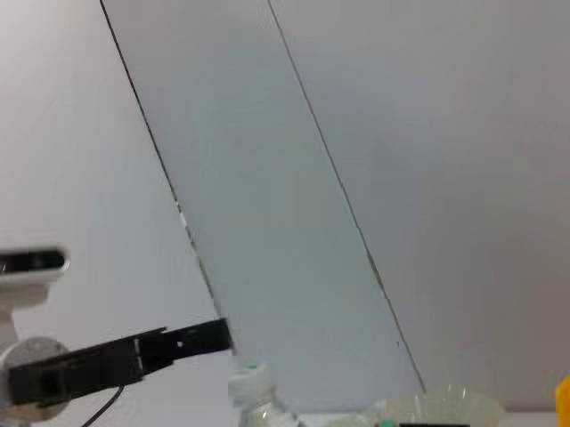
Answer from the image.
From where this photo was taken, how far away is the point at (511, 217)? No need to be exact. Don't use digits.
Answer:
fifty-five centimetres
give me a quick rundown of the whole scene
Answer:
Most of the frame is a plain pale wall split by two dark slanted seams, so the camera looks tilted. A blurry white and black robot arm part comes in from the lower left. Along the bottom there's the top of a white bottle, a pale translucent bowl-like item and a bit of something yellow-orange at the right edge.
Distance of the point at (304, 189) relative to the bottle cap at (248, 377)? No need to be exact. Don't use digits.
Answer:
forty-one centimetres
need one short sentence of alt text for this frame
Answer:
A tilted view of pale wall panels, with a black robot gripper and a few objects along the bottom edge.
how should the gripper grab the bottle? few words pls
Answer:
Gently, around its sides
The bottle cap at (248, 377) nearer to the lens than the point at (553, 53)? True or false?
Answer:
true
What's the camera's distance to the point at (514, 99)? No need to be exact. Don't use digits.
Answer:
fifty-two centimetres
